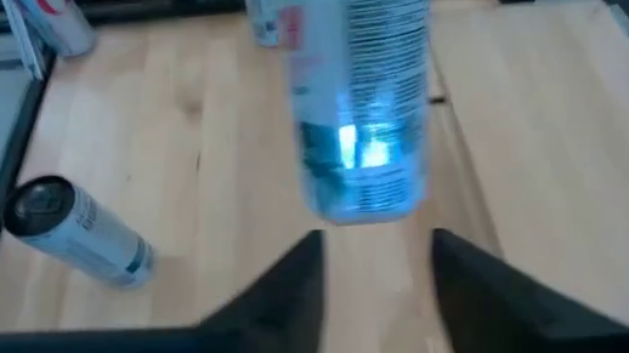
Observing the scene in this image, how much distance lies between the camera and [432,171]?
1.599ft

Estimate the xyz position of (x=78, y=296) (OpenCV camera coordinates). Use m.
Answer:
(-0.258, 0.132, 0.442)

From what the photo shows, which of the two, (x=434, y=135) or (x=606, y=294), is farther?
(x=434, y=135)

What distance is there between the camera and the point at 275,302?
0.221 ft

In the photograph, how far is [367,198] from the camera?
0.534 feet

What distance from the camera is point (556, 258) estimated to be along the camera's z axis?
27.9cm

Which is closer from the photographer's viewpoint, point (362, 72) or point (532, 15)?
point (362, 72)

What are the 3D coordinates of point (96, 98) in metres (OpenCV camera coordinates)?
(-0.313, -0.112, 0.587)

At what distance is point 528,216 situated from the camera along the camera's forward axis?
297 millimetres

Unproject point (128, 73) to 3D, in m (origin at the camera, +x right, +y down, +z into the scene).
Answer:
(-0.279, -0.154, 0.610)

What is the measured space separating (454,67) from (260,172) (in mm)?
259

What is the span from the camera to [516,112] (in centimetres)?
35.0

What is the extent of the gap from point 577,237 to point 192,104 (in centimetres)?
48.8

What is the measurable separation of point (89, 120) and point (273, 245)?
0.330m

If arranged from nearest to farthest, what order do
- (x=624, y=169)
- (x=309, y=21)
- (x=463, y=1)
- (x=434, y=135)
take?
(x=309, y=21), (x=624, y=169), (x=434, y=135), (x=463, y=1)

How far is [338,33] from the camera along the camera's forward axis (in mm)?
137

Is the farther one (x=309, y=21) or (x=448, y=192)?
(x=448, y=192)

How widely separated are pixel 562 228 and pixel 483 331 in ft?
0.882

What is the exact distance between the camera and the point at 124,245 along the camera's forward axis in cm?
38.7

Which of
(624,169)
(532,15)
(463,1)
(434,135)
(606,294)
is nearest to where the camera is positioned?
(606,294)

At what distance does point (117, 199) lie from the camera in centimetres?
49.9

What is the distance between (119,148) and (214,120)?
0.129 m

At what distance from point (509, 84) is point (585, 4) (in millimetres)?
168
